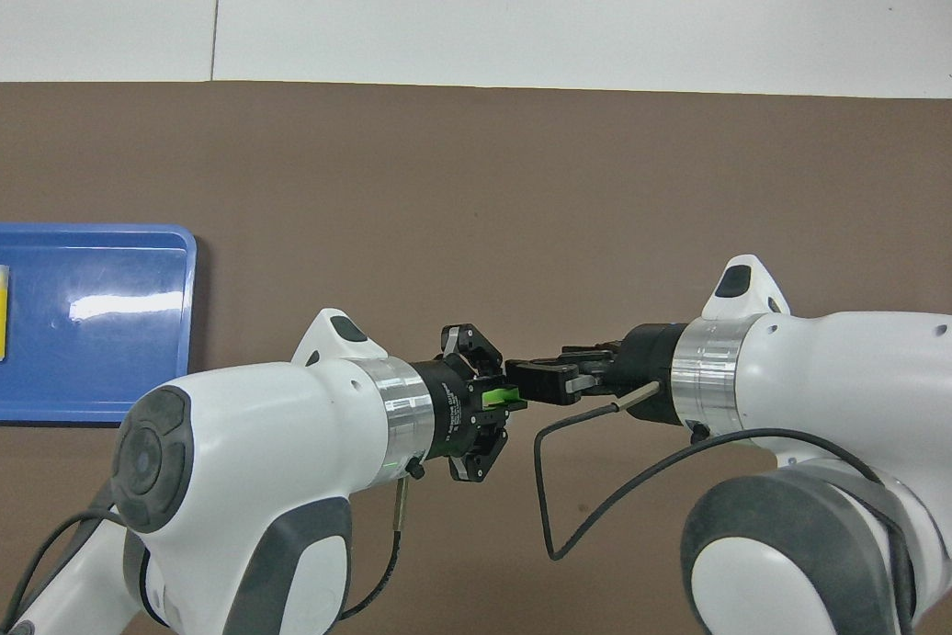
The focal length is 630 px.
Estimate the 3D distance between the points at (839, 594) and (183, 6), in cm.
108.4
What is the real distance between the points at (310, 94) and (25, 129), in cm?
42.1
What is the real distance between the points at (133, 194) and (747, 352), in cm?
85.5
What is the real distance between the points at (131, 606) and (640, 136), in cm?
84.0
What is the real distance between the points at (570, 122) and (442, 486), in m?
0.557
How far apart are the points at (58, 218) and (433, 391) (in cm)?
74.3
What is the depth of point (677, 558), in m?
0.844
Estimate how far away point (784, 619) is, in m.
0.284
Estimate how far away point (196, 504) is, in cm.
30.2
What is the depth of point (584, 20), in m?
0.958
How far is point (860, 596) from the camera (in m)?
0.274
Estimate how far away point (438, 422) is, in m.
0.445
